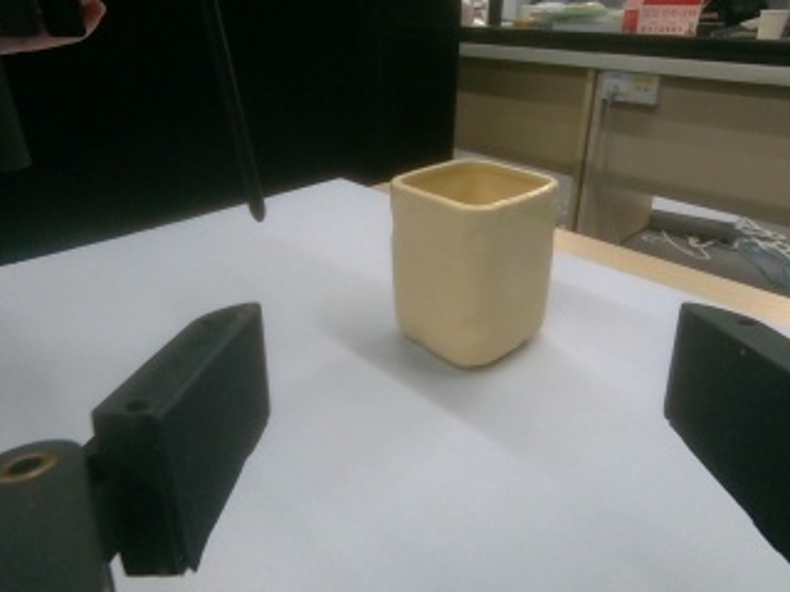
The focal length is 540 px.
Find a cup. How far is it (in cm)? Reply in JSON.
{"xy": [494, 292], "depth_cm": 31.3}
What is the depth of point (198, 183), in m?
0.876
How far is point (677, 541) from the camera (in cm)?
23.3
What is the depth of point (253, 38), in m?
0.875
